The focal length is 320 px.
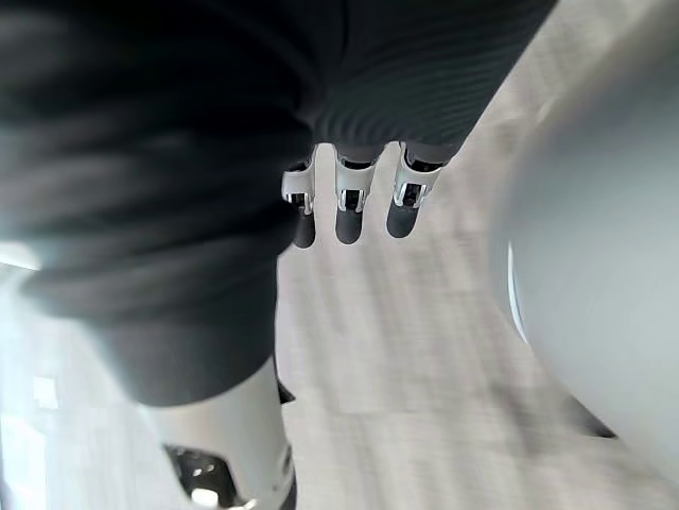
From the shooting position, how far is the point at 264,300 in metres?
0.065

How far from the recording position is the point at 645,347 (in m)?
0.149

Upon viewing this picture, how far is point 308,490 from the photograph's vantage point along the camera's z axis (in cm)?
73.5

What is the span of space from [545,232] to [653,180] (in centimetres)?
5.6

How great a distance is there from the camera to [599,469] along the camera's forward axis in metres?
0.461

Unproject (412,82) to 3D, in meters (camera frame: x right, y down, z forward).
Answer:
(0.017, -0.039, 0.066)

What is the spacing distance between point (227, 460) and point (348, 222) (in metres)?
0.145

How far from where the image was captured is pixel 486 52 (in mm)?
63

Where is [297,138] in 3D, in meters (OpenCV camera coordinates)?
(-0.006, -0.022, 0.055)

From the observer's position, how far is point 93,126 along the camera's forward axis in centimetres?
4.0

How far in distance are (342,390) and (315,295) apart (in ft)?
0.696

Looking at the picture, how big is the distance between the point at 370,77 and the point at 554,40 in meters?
0.634

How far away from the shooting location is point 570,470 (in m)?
0.481

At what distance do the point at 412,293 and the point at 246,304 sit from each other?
0.578 metres

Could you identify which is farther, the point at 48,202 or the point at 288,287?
the point at 288,287

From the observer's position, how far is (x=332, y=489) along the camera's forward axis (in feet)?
2.299

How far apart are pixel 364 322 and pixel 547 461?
36.8 cm

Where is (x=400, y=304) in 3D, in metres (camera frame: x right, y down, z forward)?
(0.133, 0.070, 0.624)

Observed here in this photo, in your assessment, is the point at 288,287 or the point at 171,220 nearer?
the point at 171,220

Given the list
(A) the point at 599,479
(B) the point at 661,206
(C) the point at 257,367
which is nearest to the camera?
(C) the point at 257,367

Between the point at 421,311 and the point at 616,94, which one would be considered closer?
the point at 616,94

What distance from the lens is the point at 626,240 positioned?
0.146m

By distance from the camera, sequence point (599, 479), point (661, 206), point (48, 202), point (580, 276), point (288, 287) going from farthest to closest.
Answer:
1. point (288, 287)
2. point (599, 479)
3. point (580, 276)
4. point (661, 206)
5. point (48, 202)
